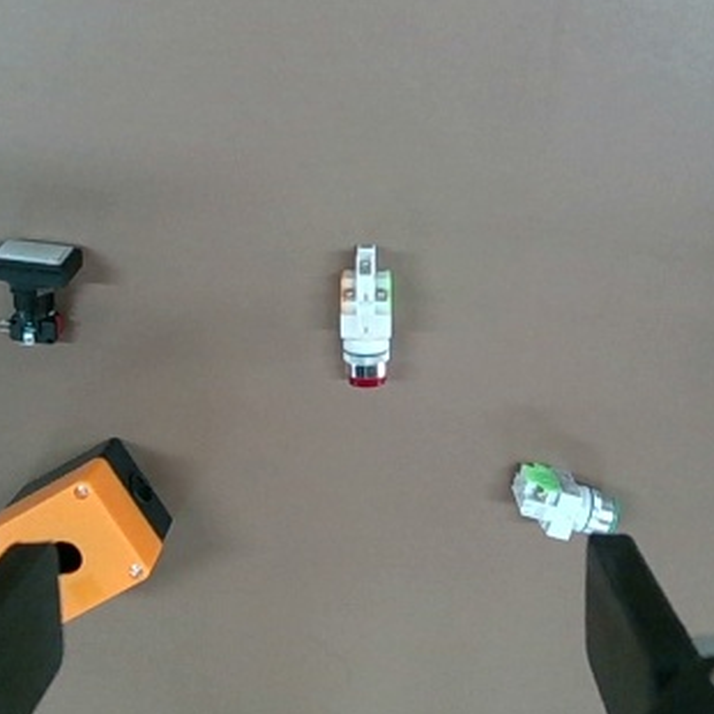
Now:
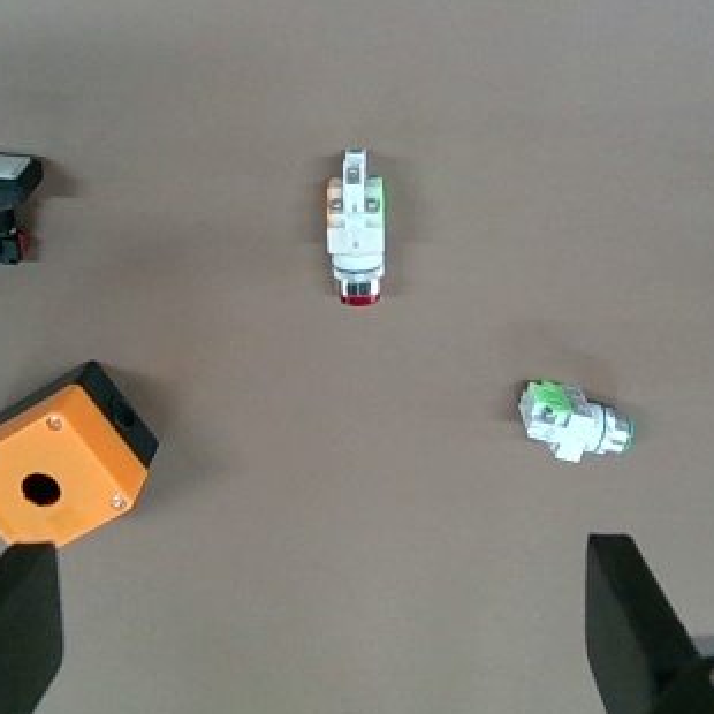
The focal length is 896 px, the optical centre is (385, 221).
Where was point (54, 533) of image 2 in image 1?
[73, 601]
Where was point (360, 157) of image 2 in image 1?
[371, 252]
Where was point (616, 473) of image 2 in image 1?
hidden
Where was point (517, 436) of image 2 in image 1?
[510, 516]
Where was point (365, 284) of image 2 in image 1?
[372, 367]
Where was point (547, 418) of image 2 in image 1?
[538, 496]
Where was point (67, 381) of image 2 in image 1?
[92, 455]
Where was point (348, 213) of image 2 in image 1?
[360, 301]
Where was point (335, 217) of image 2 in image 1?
[347, 305]
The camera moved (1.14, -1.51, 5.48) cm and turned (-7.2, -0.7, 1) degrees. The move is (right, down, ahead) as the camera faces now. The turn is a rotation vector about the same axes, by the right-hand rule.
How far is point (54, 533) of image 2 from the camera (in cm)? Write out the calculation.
In image 1: (73, 601)
Lens distortion: small
Without the rotation = (73, 601) rotated by (7.2, 0.7, -1) degrees = (104, 478)
Parallax in y = 478 - 533 = -55 px
Pixels from centre = 478 - 221 = 257 px
Depth = (focal length * move down - pixels from centre * move ahead) / parallax = (896 * (-1.51) - 257 * 5.48) / (-55) = (-1352.96 - 1408.36) / (-55) = -2761.32 / (-55) = 50.2 cm
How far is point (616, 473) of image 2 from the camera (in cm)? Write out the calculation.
In image 1: hidden, so can't triangulate
Depth by eye ≈ 56.1 cm
